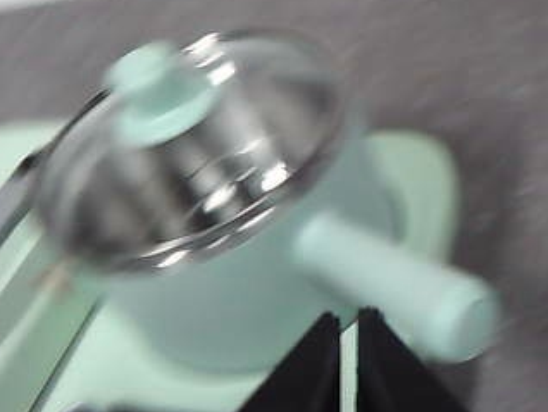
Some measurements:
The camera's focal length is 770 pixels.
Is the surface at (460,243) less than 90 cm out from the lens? Yes.
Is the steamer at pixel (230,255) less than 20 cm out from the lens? No.
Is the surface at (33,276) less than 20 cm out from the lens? No.
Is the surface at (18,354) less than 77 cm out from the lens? Yes.
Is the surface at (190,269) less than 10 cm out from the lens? No.
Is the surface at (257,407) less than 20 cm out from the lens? Yes.
